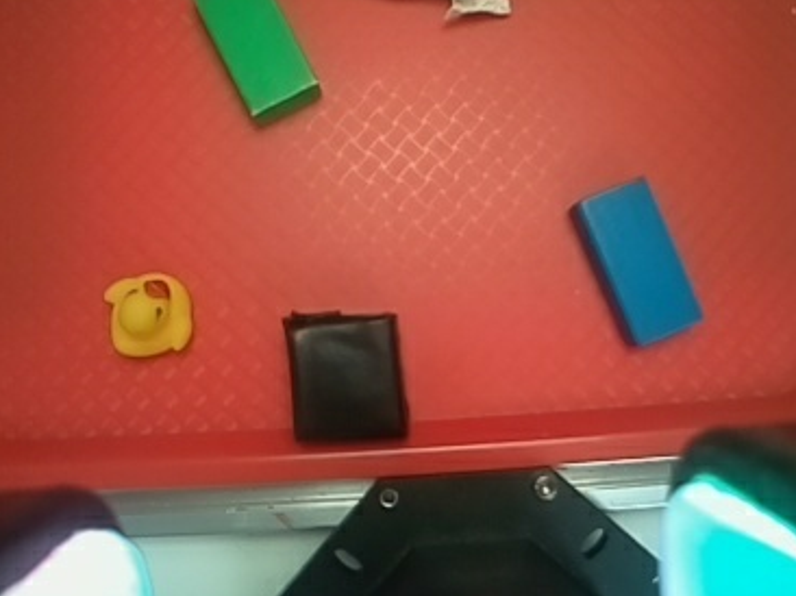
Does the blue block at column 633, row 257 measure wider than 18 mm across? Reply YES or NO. YES
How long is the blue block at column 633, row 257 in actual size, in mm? about 65 mm
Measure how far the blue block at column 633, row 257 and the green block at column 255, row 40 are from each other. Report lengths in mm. about 179 mm
